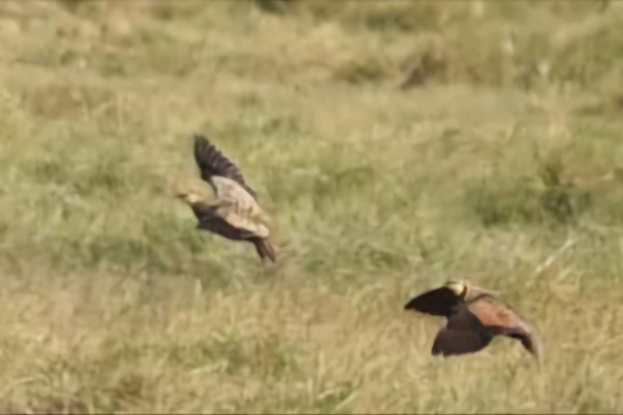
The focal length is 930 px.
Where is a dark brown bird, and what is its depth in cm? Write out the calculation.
Location: (474, 320)
Endpoints: (409, 301), (540, 339)
Span in pixels = √((540 - 409)² + (339 - 301)²) = 136 px
True span ≈ 29.0 cm
Distance from the camera = focal length · true span / span in pixels = 930 · 29.0 / 136 = 198.3 cm
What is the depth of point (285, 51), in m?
2.161
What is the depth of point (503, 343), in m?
1.965
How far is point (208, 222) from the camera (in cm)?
206.7
